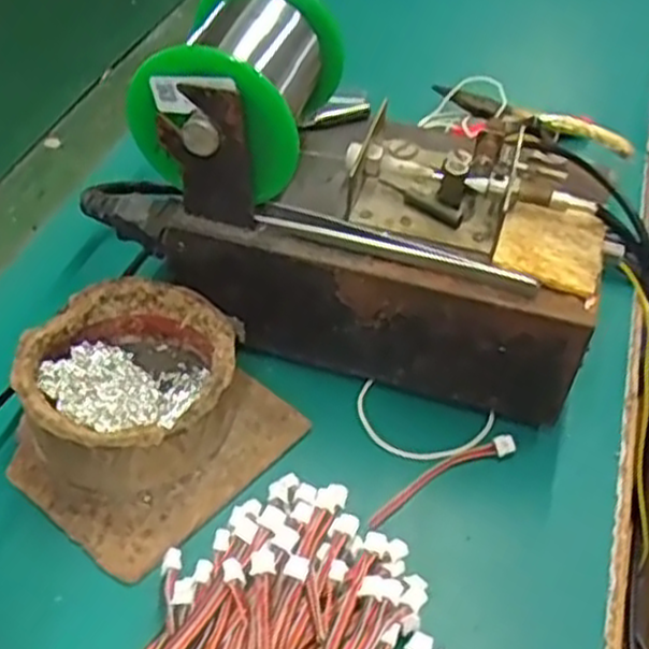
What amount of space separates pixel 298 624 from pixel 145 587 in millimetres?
61

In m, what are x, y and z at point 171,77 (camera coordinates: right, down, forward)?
(-0.057, -0.092, 0.313)

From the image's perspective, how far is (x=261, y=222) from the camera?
348mm

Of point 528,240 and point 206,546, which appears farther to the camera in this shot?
point 528,240

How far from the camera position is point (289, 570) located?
0.968 feet

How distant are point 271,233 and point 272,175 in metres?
0.026

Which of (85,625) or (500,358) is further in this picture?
(500,358)

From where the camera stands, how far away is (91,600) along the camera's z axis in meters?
0.307

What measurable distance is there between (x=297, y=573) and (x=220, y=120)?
167 mm

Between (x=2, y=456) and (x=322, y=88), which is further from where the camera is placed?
(x=322, y=88)

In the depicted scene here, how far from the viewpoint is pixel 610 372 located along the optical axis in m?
0.400

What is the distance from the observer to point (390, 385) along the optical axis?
1.247ft

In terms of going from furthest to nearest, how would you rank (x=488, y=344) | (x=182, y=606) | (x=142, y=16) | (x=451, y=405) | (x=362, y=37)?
(x=362, y=37), (x=142, y=16), (x=451, y=405), (x=488, y=344), (x=182, y=606)

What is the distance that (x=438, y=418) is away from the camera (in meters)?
0.380

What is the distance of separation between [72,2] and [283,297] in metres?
0.363

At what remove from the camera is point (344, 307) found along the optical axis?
0.353 meters

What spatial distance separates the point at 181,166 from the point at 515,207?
14.3 cm

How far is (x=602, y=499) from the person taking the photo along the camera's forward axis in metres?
0.357

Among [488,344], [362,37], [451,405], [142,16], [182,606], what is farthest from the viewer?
[362,37]

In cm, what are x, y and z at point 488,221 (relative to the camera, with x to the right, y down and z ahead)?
(7.1, -4.4, 36.0)

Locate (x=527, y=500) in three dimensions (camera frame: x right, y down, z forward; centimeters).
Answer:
(8.5, 7.4, 35.5)

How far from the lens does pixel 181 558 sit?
307 millimetres

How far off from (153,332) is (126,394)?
0.123 ft
